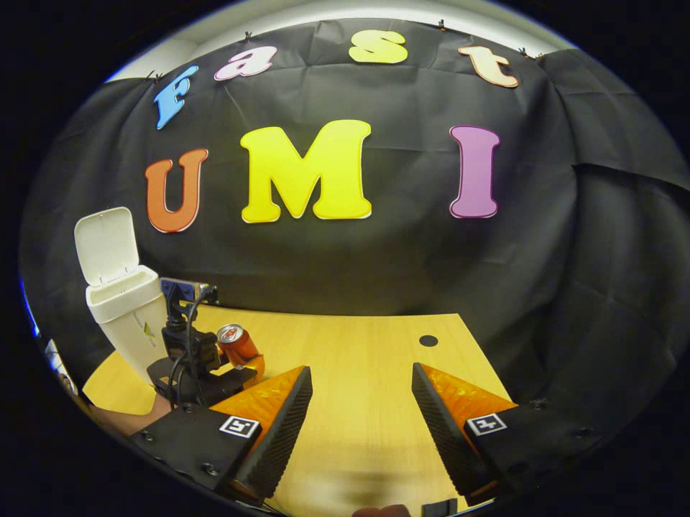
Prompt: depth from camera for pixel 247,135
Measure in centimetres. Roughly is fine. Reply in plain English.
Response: The depth of pixel 247,135 is 55 cm.

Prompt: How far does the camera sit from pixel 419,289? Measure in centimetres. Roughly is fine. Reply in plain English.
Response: Along the camera's viewing axis, pixel 419,289 is 69 cm out.

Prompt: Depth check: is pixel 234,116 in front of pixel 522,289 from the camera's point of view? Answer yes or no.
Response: Yes

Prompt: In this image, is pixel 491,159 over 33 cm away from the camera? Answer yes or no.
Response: Yes

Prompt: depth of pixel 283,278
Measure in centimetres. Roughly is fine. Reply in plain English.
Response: From where the picture was taken, pixel 283,278 is about 68 cm away.

